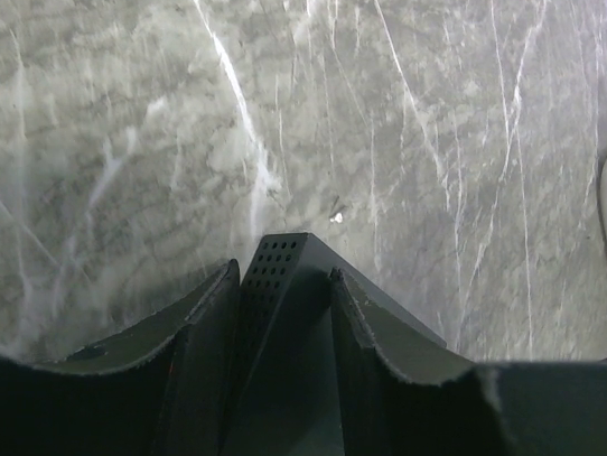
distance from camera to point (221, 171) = 15.4 cm
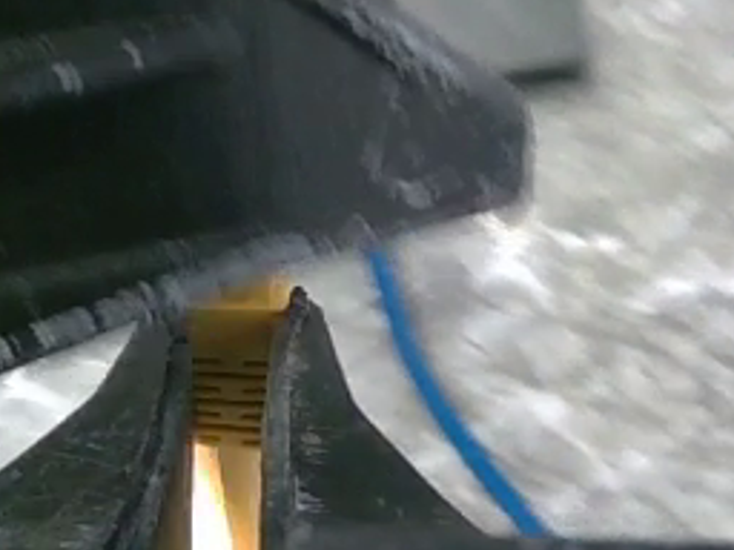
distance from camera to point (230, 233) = 10.4 cm
